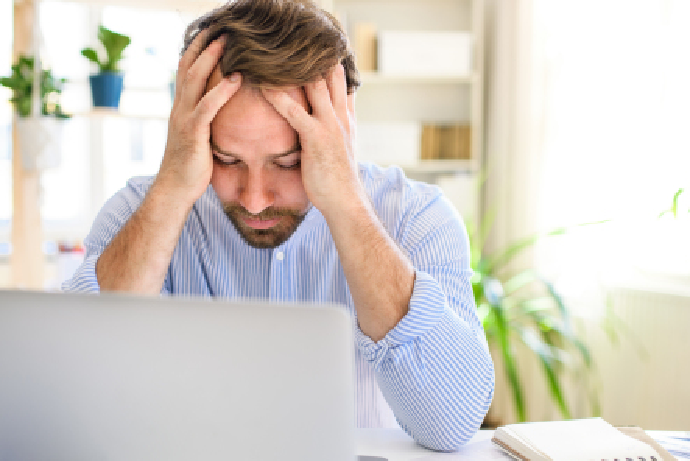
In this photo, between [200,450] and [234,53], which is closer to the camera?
[200,450]

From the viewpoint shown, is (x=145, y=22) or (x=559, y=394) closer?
(x=559, y=394)

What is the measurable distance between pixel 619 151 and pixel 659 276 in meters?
0.48

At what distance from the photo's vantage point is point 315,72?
41.4 inches

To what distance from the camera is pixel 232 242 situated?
1.22 m

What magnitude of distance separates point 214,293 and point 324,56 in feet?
1.49

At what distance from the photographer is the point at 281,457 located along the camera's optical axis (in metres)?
0.56

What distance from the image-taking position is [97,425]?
583 mm

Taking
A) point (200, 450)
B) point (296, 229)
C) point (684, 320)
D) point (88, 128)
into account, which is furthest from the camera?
point (88, 128)

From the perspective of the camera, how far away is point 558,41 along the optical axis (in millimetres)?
2877

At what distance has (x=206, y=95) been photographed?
1.04 meters

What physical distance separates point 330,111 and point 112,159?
301cm

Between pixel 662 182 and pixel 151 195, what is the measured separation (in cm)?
203

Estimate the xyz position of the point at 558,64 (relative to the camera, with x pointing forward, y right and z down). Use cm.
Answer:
(287, 86, -67)

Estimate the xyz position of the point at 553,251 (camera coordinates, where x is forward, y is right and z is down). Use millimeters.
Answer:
(2895, 861, 88)

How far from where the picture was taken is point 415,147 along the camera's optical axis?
3.28m

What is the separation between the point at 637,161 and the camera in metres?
2.56

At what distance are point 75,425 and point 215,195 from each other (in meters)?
0.67

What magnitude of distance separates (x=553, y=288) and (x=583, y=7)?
3.62 feet

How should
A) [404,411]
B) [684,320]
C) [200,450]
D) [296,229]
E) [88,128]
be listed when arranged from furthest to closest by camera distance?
[88,128], [684,320], [296,229], [404,411], [200,450]

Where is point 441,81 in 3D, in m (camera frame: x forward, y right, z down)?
(3.36, 0.46, -0.71)

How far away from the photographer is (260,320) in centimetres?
53

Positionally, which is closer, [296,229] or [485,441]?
[485,441]
